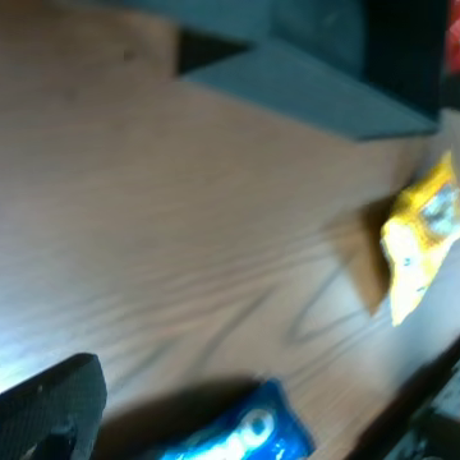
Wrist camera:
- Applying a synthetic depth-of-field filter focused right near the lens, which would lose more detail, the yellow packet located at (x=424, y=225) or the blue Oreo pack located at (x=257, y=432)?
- The yellow packet
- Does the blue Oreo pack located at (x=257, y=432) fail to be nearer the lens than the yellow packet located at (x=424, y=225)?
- No
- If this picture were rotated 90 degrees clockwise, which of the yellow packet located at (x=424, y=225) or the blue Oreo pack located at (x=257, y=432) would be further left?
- The blue Oreo pack
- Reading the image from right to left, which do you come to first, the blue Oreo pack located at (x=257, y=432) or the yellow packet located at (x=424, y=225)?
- The yellow packet
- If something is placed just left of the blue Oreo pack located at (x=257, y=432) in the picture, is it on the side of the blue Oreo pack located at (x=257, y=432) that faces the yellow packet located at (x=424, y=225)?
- No
